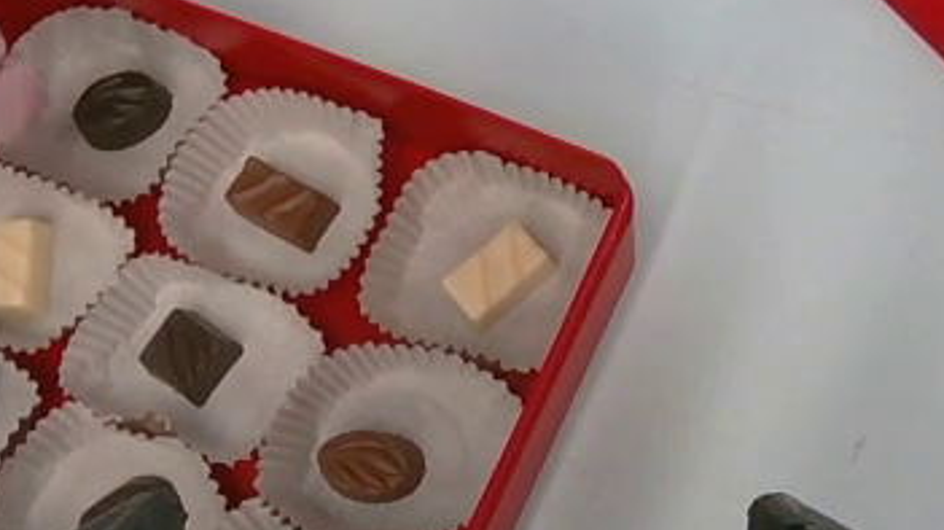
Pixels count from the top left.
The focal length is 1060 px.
Prompt: Would taping a card over the right half of the image leave the chocolate at (270, 197) mostly uncovered? Format: JSON
Response: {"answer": "yes"}

Prompt: Should someone push the chocolate at (270, 197) rightward, as the camera sees it, to bring it within the gripper's reach? Format: JSON
Response: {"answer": "yes"}

